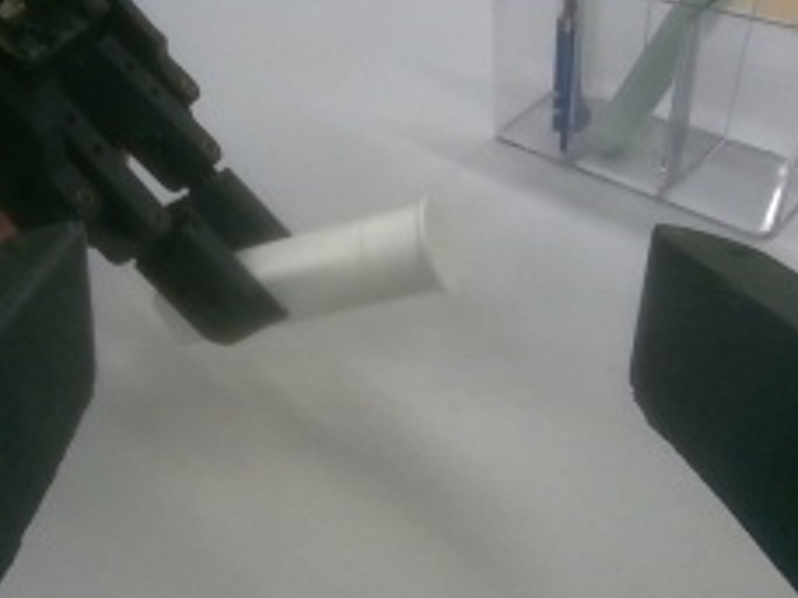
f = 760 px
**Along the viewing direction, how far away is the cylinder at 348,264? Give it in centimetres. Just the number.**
20.6

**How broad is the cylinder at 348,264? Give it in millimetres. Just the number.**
23

